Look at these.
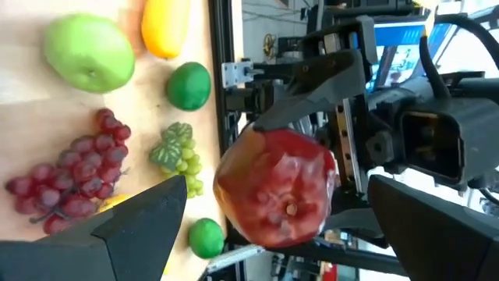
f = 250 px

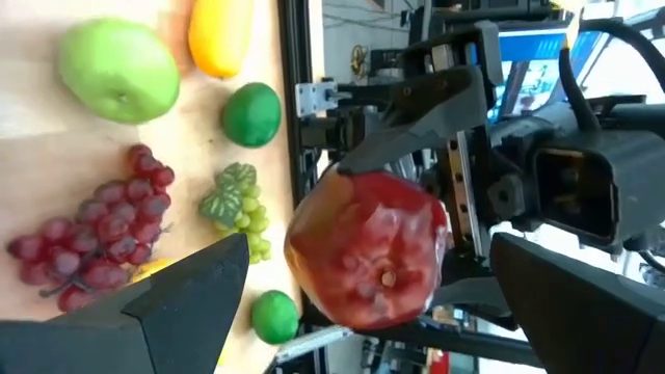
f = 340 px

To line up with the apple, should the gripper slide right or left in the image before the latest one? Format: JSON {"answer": "left"}
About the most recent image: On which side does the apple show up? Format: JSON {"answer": "left"}
